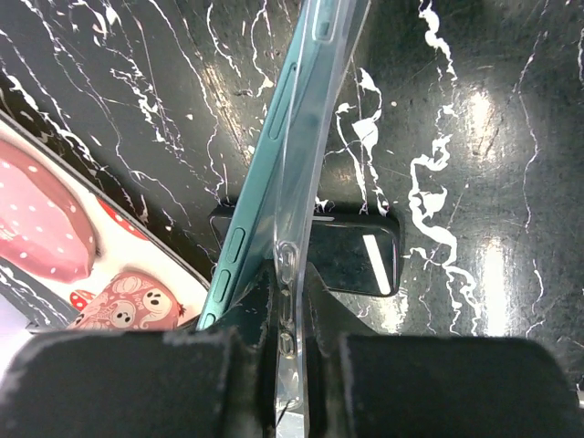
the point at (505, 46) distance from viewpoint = 6.4 in.
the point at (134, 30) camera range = 8.6 in.
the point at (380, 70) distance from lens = 7.4 in.
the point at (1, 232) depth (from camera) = 16.4 in.
